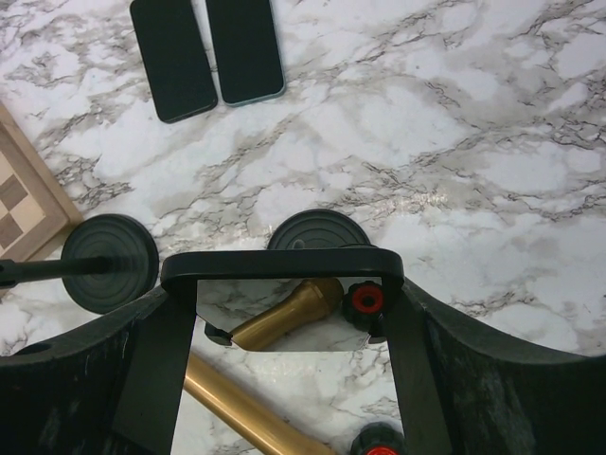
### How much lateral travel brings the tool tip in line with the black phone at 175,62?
left by 13.5 centimeters

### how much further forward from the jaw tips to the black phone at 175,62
32.4 centimeters

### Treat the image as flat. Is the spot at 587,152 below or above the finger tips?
above

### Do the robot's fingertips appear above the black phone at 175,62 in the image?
no

